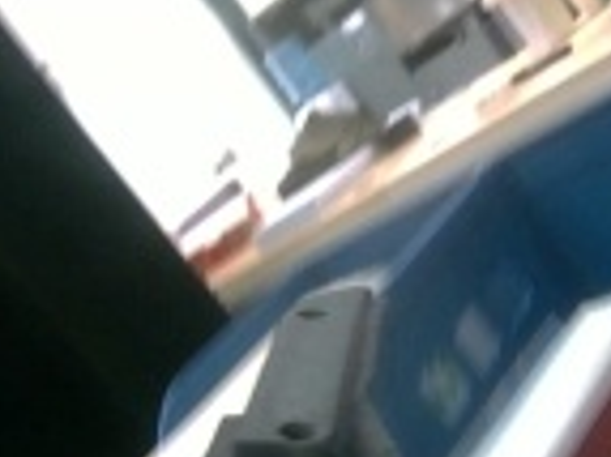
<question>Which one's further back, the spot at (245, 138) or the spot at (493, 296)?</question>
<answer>spot at (245, 138)</answer>
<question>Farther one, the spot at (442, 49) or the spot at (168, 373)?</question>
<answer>spot at (442, 49)</answer>
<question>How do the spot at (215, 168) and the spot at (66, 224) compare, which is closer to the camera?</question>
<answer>spot at (66, 224)</answer>
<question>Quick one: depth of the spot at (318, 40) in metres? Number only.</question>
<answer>5.06</answer>
